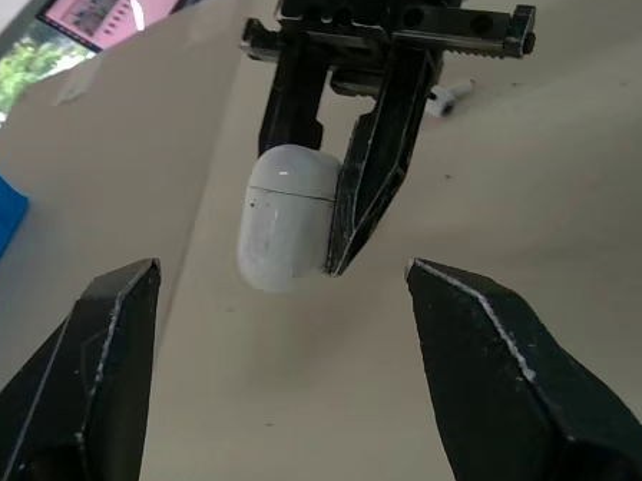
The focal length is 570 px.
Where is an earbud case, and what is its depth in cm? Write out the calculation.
Location: (283, 214)
Edge pixels: (274, 293), (298, 146)
Size in the image = √((298 - 274)² + (293 - 146)²) = 149 px
Actual size ≈ 5.0 cm
Depth = focal length × actual size / size in the image = 570 × 5.0 / 149 = 19.1 cm
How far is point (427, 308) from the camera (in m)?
0.095
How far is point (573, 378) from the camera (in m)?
0.065
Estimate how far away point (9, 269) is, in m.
0.479
